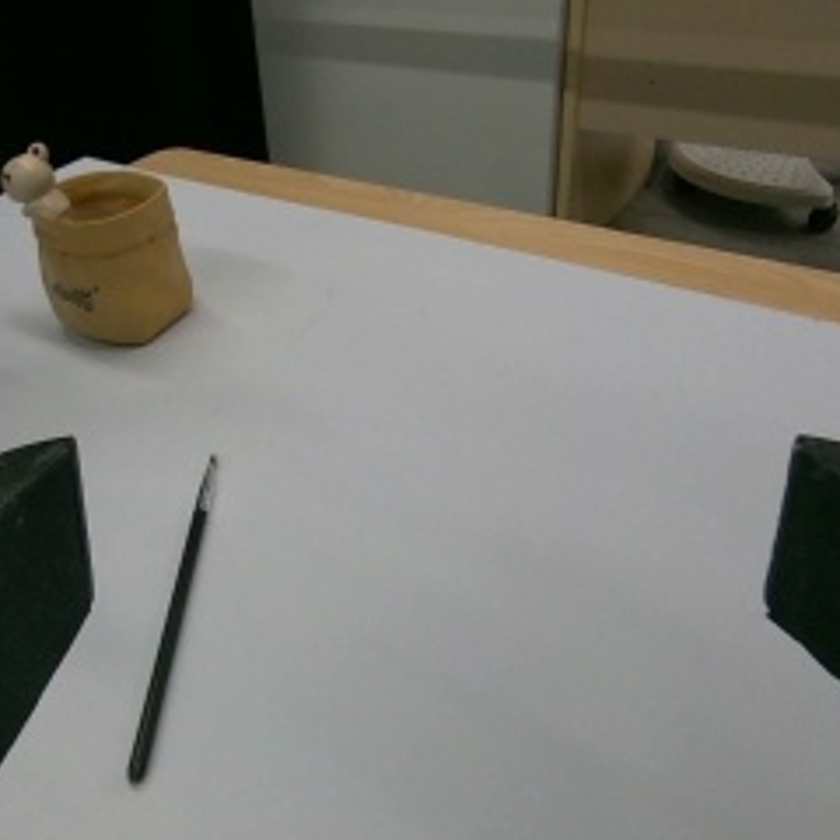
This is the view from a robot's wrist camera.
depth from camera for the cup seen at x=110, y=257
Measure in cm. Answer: ~39.7 cm.
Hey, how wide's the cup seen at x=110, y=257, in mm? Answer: ~73 mm.
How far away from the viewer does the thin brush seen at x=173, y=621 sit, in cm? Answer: ~27.4 cm.
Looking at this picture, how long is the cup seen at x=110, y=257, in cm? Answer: ~10.2 cm.
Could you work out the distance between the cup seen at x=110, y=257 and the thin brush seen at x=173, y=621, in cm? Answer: ~20.9 cm.
